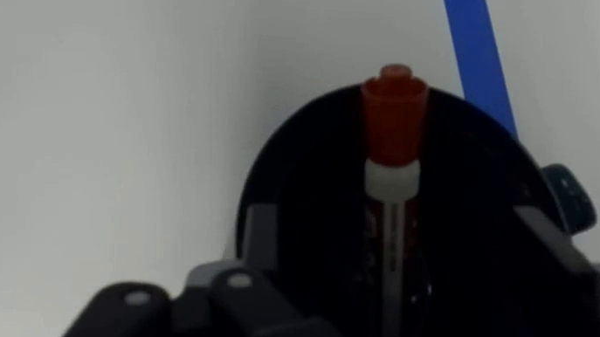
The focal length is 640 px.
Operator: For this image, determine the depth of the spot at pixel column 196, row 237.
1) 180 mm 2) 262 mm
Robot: 2
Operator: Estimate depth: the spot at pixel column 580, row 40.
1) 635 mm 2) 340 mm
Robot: 2
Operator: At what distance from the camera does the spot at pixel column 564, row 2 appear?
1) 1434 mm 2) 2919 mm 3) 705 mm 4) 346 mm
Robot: 4
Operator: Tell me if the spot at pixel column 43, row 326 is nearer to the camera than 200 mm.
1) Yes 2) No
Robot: 2
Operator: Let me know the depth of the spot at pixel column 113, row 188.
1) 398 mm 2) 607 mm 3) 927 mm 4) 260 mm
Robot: 4
